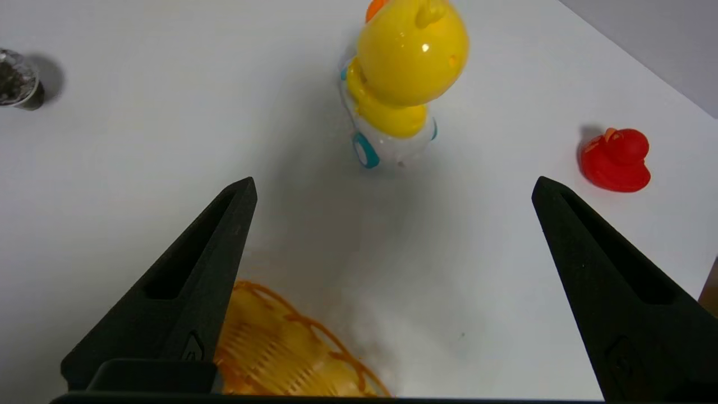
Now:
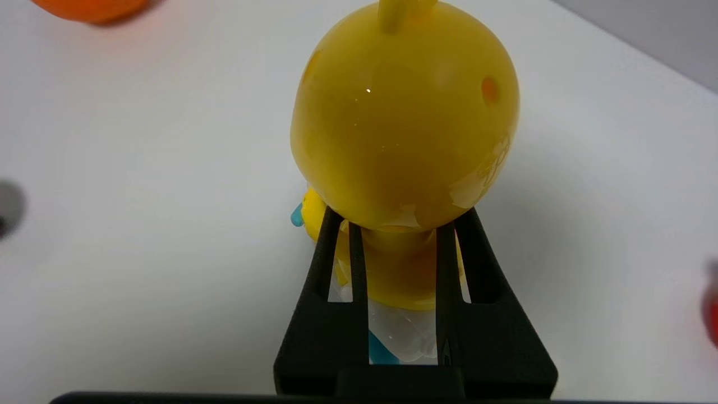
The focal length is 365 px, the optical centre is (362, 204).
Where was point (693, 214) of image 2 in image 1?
[573, 101]
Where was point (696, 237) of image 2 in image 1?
[574, 116]
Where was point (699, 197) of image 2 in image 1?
[576, 91]
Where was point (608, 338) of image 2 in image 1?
[523, 179]
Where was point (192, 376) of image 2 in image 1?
hidden
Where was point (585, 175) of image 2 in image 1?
[508, 73]
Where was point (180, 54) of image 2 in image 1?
out of view
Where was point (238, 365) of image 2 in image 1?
[266, 204]
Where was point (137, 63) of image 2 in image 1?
out of view
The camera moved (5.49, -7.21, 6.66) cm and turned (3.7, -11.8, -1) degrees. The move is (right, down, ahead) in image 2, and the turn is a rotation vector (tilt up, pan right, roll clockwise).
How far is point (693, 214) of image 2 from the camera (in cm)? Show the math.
Same point in image 1: (573, 101)
Lens distortion: small
Without the rotation = (573, 101) rotated by (-3.7, 11.8, 1) degrees = (685, 117)
Shift in y = 117 - 214 = -97 px
Pixels from centre = 117 - 204 = -87 px
Depth = (focal length · move down - pixels from centre · move ahead) / shift = (365 · (-7.21) - (-87) · 6.66) / (-97) = (-2631.65 - (-579.42)) / (-97) = -2052.23 / (-97) = 21.2 cm
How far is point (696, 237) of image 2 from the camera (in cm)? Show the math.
Same point in image 1: (574, 116)
Lens distortion: small
Without the rotation = (574, 116) rotated by (-3.7, 11.8, 1) degrees = (687, 134)
Shift in y = 134 - 237 = -103 px
Pixels from centre = 134 - 204 = -70 px
Depth = (focal length · move down - pixels from centre · move ahead) / shift = (365 · (-7.21) - (-70) · 6.66) / (-103) = (-2631.65 - (-466.2)) / (-103) = -2165.45 / (-103) = 21.0 cm
